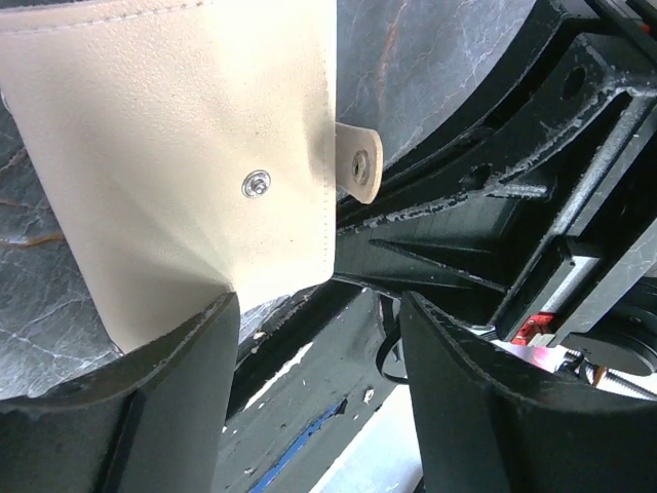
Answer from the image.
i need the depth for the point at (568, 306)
about 145 millimetres
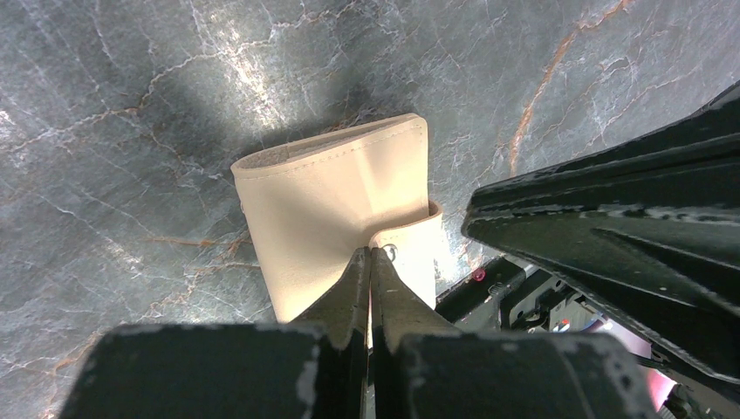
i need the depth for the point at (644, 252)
about 87 millimetres
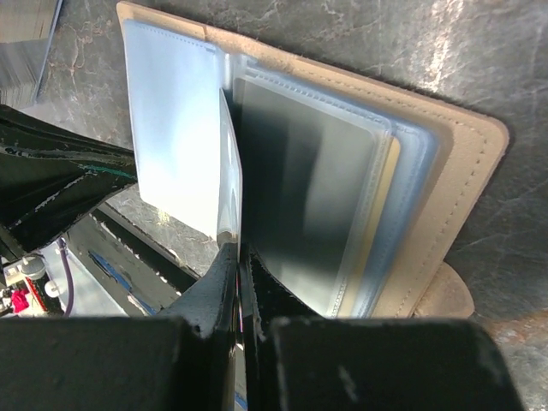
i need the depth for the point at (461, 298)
about 105 millimetres
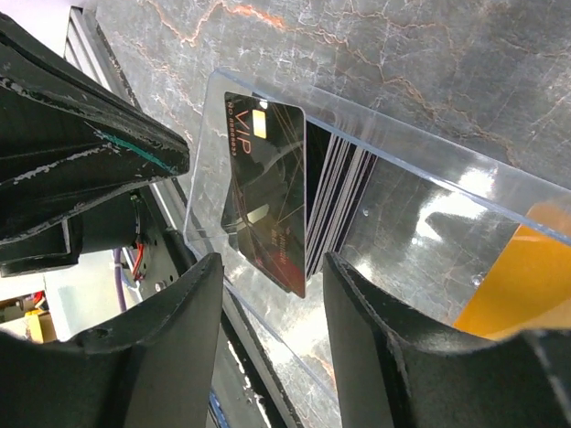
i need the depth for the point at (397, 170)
about 186 millimetres
